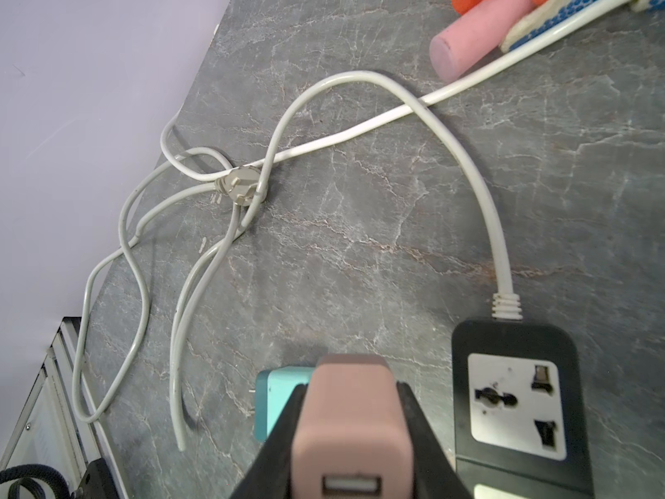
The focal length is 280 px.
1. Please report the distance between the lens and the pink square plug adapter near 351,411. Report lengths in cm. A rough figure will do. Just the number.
7
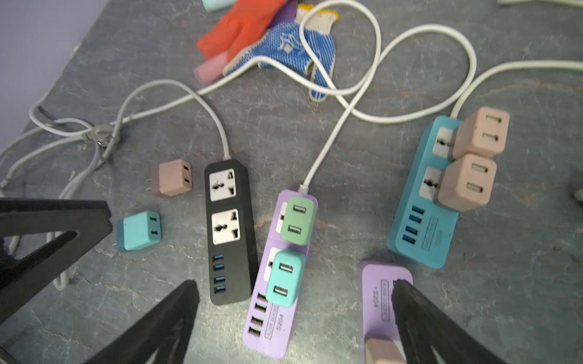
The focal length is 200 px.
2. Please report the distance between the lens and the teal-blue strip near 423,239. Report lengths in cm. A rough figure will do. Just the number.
21
